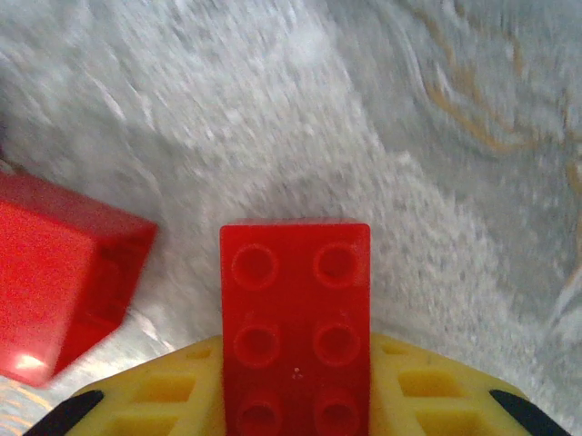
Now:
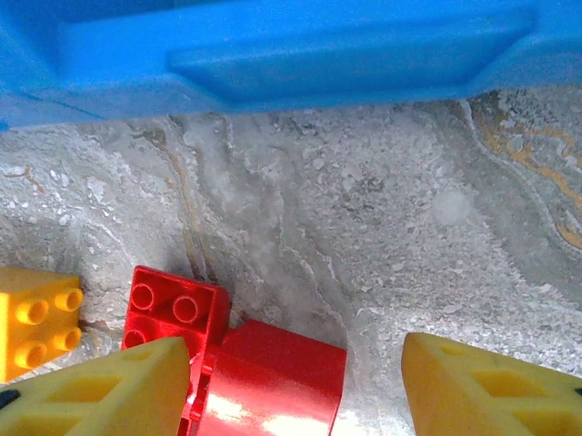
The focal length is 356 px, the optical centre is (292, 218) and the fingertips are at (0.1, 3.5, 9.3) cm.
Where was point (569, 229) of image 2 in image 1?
[437, 88]
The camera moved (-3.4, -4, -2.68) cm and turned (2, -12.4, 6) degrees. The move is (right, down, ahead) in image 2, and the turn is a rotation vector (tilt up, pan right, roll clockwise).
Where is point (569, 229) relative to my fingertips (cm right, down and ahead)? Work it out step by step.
Same point in image 1: (437, 88)
Lens distortion: small
With the camera's turn undone = (437, 88) rotated by (-2, 12.4, -6) degrees = (518, 67)
Shift in y = 67 - 229 = -162 px
Pixels from centre = 67 - 218 = -151 px
Depth = (focal length × move down - pixels from centre × move ahead) / shift = (356 × (-4) - (-151) × (-2.68)) / (-162) = (-1424 - 404.68) / (-162) = -1828.68 / (-162) = 11.3 cm
Right of the camera = (x - centre x) × depth / focal length = (569 - 292) × 11.3 / 356 = 8.8 cm
Down from the camera = (y - centre y) × depth / focal length = (229 - 218) × 11.3 / 356 = 0.3 cm
From the fingertips = (right, down, depth) - fingertips = (8.8, 0.3, 11.3) - (0.1, 3.5, 9.3) = (8.7, -3.2, 2.0) cm
Would the fingertips close on that exact spot? no
